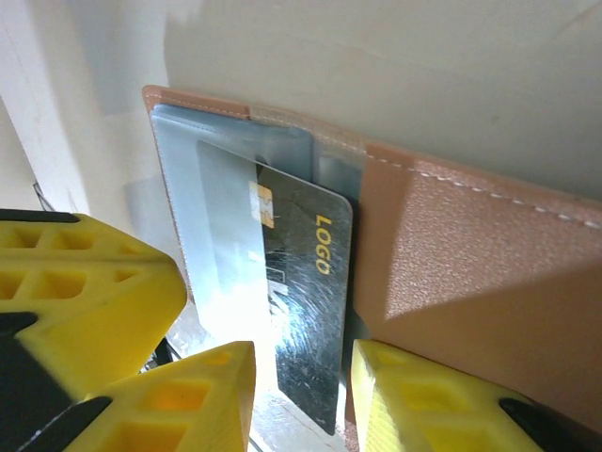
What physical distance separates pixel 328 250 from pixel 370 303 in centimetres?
1.6

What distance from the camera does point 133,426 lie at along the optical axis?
0.190 ft

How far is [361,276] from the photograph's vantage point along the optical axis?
3.37 inches

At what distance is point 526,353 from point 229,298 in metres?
0.095

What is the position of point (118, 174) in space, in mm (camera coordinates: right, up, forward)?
(-107, 30, 217)

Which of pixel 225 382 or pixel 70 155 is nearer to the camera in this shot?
pixel 225 382

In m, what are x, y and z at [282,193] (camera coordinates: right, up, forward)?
(-0.004, 0.008, 0.090)

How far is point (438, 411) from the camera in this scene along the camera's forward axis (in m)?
0.060

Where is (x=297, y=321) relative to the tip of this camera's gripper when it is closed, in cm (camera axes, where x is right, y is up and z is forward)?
(-0.2, 0.6, 1.3)

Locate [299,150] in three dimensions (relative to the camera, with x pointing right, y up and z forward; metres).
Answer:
(0.000, 0.018, 0.086)

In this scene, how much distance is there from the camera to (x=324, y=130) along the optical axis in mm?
83

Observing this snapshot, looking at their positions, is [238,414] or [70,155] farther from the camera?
[70,155]

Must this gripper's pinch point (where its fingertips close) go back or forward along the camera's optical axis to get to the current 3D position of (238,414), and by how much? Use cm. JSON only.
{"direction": "back", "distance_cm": 2.2}

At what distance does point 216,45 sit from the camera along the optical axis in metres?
0.101

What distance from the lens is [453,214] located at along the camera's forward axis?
0.064m

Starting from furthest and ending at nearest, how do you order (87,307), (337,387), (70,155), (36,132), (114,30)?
(36,132)
(70,155)
(114,30)
(337,387)
(87,307)

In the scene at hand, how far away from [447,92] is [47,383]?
0.100 meters

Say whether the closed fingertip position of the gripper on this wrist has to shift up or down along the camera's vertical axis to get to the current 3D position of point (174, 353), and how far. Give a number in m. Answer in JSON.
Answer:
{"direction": "down", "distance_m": 0.070}

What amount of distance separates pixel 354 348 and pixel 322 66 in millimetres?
64

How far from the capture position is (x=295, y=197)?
0.287ft

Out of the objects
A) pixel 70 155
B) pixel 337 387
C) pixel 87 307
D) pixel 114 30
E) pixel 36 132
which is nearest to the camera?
pixel 87 307

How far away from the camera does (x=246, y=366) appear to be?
0.264 feet

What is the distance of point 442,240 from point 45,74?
11.66 inches

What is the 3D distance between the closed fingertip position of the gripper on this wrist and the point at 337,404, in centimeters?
2.9

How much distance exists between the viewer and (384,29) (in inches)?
2.53

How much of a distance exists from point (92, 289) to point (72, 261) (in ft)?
0.043

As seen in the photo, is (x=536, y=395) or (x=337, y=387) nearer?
(x=536, y=395)
